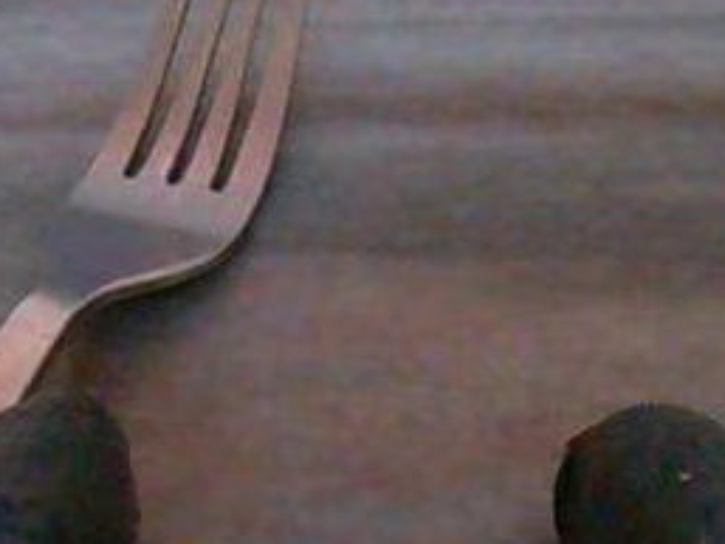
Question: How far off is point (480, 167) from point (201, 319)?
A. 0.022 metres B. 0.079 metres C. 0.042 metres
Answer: C

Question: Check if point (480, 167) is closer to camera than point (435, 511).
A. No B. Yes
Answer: A

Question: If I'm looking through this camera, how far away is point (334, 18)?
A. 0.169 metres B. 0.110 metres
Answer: A

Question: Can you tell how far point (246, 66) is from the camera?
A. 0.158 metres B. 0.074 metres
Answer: A

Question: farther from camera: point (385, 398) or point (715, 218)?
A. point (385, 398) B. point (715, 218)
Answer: B

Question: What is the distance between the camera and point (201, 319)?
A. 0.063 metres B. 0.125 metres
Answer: B

